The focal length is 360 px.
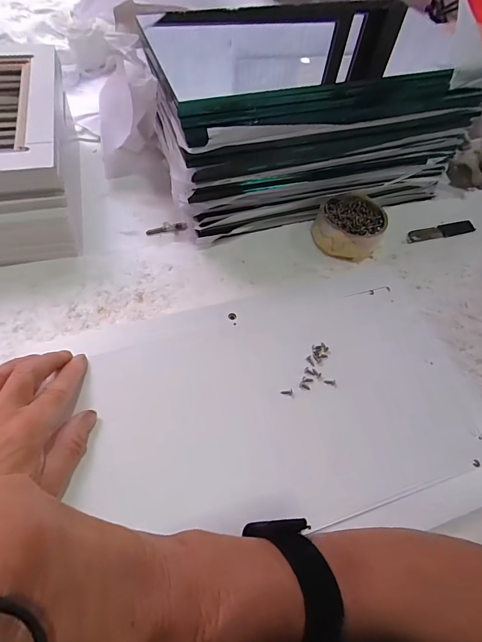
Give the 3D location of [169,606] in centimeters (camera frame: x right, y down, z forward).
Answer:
(-2.6, 10.4, 13.3)

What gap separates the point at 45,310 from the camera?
1.274 ft

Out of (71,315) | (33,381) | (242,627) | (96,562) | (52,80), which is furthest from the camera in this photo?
(52,80)

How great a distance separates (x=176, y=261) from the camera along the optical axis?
439mm

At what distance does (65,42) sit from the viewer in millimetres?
604

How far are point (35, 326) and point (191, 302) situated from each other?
16.3 cm

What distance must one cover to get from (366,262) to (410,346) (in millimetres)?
131

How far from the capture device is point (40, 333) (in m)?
0.372

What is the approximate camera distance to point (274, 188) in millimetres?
433

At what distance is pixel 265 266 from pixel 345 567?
1.082ft

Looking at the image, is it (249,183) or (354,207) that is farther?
(354,207)

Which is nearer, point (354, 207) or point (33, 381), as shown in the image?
point (33, 381)

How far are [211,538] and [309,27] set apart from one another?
1497 millimetres

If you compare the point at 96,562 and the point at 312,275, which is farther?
the point at 312,275

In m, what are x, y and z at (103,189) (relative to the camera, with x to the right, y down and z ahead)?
(-0.204, -0.194, 0.539)

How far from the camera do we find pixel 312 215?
18.52 inches

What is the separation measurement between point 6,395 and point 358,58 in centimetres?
155.3

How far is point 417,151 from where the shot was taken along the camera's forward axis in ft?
1.490

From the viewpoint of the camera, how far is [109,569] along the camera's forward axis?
0.401 feet

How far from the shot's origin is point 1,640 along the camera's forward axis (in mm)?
93

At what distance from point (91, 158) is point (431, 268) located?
1.715 feet

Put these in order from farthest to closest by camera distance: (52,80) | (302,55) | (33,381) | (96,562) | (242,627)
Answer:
(302,55)
(52,80)
(33,381)
(242,627)
(96,562)

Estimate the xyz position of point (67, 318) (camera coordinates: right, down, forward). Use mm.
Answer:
(-184, -3, 385)
